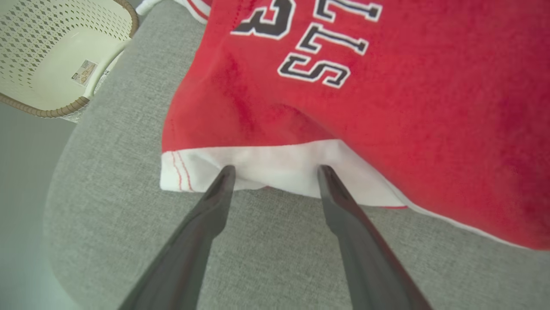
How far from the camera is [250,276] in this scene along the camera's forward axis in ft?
0.35

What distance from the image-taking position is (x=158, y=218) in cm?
11.2

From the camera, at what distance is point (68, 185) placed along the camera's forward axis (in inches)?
4.52

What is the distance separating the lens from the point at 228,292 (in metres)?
0.10

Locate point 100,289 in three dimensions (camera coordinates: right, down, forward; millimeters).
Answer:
(-94, 75, 107)

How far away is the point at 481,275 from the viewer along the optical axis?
112 mm

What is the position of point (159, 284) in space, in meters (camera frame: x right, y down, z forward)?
(-0.031, 0.036, 0.054)

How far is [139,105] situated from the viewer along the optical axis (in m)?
0.12

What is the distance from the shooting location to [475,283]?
0.11 metres

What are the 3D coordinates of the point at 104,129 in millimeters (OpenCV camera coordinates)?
(-100, -12, 119)

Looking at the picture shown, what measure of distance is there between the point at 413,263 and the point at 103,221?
0.17 m

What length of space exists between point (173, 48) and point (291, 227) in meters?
0.13

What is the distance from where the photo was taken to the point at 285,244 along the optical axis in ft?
0.35

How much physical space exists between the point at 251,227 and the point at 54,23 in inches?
27.23

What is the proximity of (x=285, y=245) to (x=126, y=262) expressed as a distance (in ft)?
0.28

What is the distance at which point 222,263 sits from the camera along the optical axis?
0.10 meters

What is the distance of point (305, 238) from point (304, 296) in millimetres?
29

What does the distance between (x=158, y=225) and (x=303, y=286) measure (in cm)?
8.3
